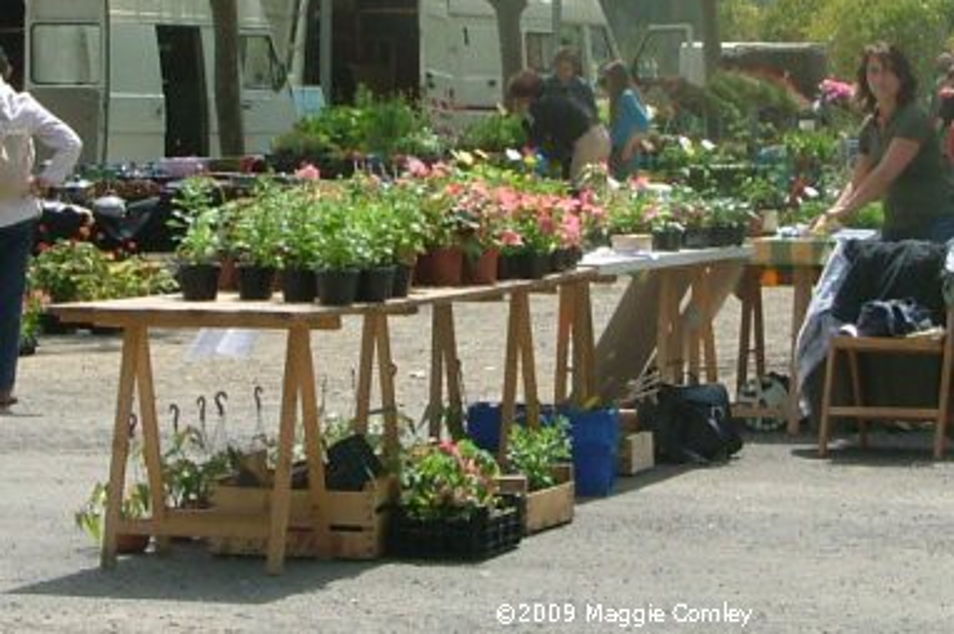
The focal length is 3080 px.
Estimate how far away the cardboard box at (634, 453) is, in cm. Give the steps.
Opposite edges: (636, 431), (636, 475)
Physical span ~ 17.5 cm
Span in the image = 475 - 431 = 44 px
Depth = focal length * physical span / span in the image = 3080 * 17.5 / 44 = 1225.0 cm
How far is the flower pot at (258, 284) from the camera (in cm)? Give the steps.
Opposite edges: (237, 281), (275, 281)
Physical span ~ 12.1 cm
Span in the image = 275 - 237 = 38 px
Depth = focal length * physical span / span in the image = 3080 * 12.1 / 38 = 980.7 cm
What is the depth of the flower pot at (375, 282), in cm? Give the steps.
Opposite edges: (357, 284), (393, 284)
Physical span ~ 11.4 cm
Span in the image = 393 - 357 = 36 px
Depth = focal length * physical span / span in the image = 3080 * 11.4 / 36 = 975.3 cm
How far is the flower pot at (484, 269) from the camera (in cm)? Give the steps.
Opposite edges: (488, 249), (488, 285)
Physical span ~ 12.7 cm
Span in the image = 285 - 249 = 36 px
Depth = focal length * physical span / span in the image = 3080 * 12.7 / 36 = 1086.6 cm
